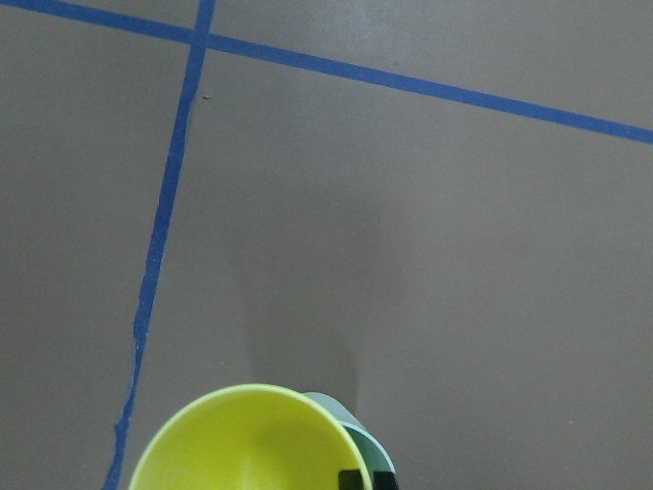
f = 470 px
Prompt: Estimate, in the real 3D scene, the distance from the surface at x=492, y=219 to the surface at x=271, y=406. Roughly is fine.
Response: 21 centimeters

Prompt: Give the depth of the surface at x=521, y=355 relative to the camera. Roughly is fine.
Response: 33 centimeters

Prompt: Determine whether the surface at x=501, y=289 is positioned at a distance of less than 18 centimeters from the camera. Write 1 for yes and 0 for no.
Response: 0

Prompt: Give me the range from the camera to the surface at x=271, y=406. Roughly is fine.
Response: 19 centimeters

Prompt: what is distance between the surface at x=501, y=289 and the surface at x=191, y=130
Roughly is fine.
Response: 24 centimeters

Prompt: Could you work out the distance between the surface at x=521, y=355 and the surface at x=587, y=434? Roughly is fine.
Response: 8 centimeters

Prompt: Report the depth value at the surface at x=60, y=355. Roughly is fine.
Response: 30 centimeters

